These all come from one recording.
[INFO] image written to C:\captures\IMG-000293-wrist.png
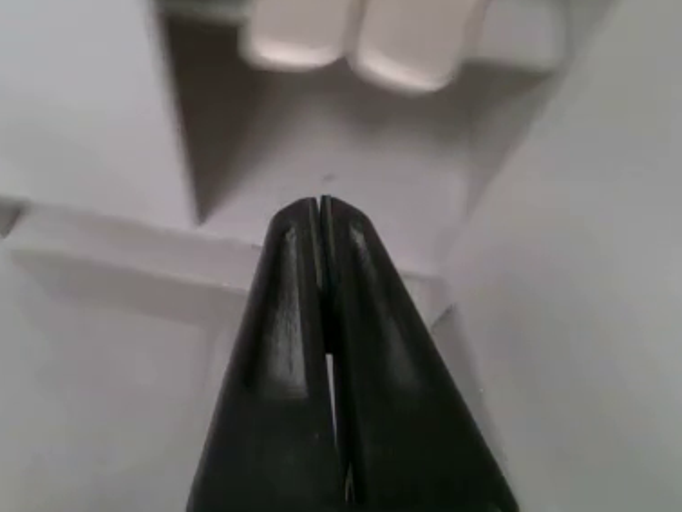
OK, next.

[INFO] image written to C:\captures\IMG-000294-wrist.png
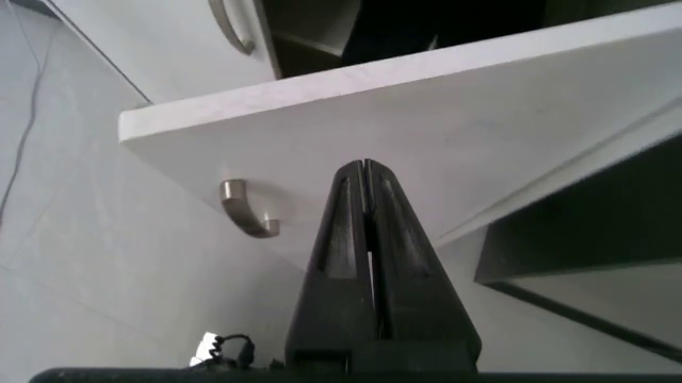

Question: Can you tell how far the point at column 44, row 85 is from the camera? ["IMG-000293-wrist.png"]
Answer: 49.2 cm

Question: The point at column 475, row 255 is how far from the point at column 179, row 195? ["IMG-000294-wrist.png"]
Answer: 81.3 cm

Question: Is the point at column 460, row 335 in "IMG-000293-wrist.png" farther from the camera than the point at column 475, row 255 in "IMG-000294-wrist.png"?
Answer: no

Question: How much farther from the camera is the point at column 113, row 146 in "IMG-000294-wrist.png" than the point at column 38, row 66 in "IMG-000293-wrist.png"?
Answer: 51.7 cm

